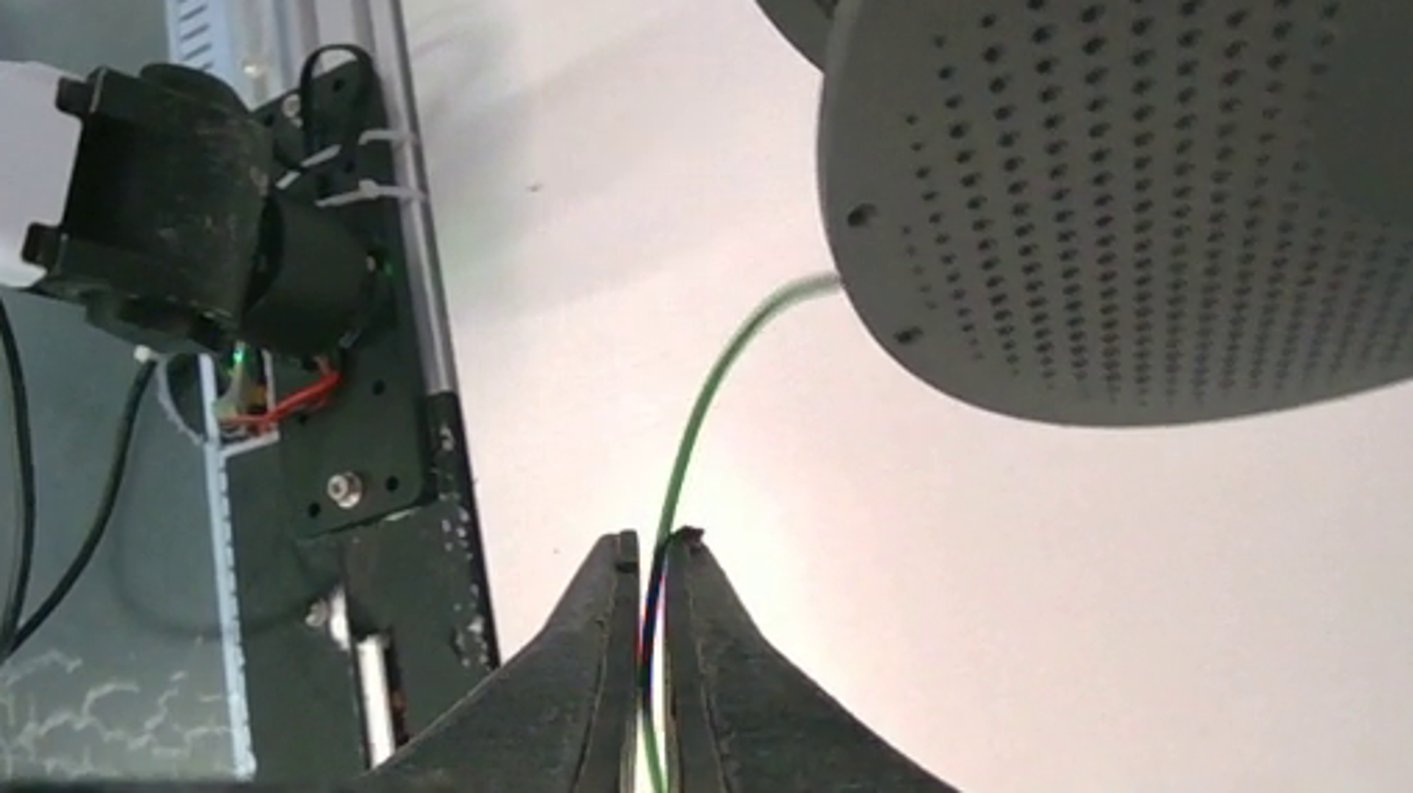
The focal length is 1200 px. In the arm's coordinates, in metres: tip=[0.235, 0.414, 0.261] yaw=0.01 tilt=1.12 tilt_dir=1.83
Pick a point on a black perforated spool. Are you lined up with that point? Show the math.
Black perforated spool: pixel (1230, 185)
Where the gripper would land if lowered straight down: (1022, 600)
Error right in the image ≈ 0.068 m
Error up in the image ≈ 0.039 m
Image right, in the arm's axes = (cos(yaw), sin(yaw)) = (cos(0.01), sin(0.01)) = (1.000, 0.010)
Image up, in the arm's axes = (-sin(yaw), cos(yaw)) = (-0.010, 1.000)
Move = error right × image right + error up × image up = 0.068 × (1.000, 0.010) + 0.039 × (-0.010, 1.000) = (0.068, 0.040) m
New position = tip + move = (0.235, 0.414) + (0.068, 0.040) = (0.303, 0.454) m
Distance to move = √(0.068² + 0.040²) = 0.079 m
Lined up (within 0.02 m)? 0.079 ≥ 0.02, so no
